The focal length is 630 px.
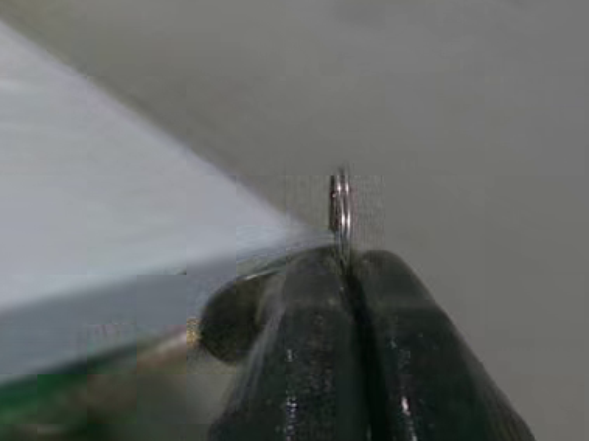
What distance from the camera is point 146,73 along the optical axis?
2.969 feet

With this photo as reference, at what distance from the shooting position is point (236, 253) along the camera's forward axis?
0.33 m

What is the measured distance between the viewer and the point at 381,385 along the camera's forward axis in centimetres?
6.6

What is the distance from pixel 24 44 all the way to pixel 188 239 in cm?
57.2

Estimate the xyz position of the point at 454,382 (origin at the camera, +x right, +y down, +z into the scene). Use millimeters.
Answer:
(16, 17, 65)

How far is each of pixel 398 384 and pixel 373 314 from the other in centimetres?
1.1

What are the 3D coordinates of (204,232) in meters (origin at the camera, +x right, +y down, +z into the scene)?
(-0.050, 0.007, 0.349)

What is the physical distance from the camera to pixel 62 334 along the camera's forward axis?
0.891 feet

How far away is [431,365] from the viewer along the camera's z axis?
6.6cm

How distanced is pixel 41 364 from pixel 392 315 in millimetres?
236

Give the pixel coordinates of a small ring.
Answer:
(339, 207)

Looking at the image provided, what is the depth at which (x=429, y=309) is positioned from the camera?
76mm

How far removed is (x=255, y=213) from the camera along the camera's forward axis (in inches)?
15.07

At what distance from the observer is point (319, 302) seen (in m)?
0.07
